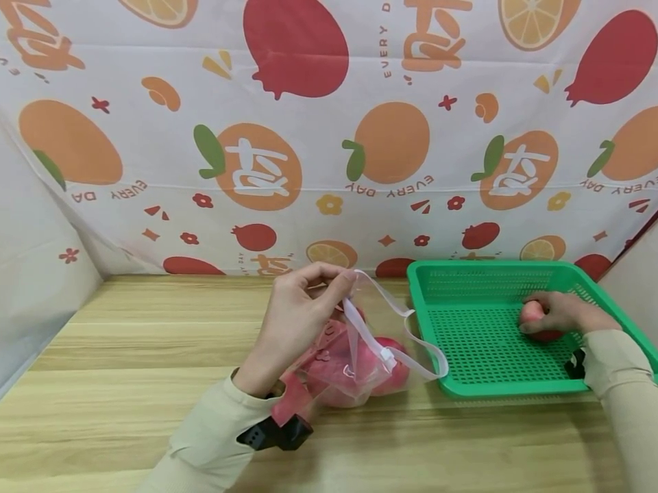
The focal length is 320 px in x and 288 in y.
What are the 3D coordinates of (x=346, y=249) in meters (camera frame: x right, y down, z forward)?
(0.034, 0.006, 0.619)

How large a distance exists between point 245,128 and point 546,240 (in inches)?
23.83

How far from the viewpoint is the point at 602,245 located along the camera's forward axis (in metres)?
0.608

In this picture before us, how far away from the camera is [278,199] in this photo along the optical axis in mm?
531

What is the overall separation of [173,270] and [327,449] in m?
0.457

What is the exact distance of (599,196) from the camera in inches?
21.18

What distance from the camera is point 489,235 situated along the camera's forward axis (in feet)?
1.963

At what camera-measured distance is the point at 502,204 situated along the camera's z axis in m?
0.543

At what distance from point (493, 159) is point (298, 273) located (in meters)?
0.368

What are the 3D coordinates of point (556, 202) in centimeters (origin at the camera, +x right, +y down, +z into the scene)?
(41.7, -9.0, 54.7)

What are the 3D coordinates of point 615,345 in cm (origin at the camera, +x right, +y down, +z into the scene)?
(36.4, 14.0, 37.0)

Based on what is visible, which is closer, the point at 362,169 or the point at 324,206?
the point at 362,169

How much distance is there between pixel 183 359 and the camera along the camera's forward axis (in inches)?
20.83

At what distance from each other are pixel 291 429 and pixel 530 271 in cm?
54.1

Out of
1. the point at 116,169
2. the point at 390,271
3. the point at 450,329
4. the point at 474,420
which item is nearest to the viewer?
the point at 474,420

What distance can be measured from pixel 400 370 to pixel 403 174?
312 millimetres

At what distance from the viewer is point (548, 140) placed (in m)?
0.461

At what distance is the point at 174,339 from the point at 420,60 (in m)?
0.563

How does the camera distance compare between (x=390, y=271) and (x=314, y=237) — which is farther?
(x=390, y=271)

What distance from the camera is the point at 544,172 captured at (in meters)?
0.503

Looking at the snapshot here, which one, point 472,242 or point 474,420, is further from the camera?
point 472,242

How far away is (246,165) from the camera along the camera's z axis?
487 mm

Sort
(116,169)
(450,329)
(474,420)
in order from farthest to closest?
1. (450,329)
2. (116,169)
3. (474,420)
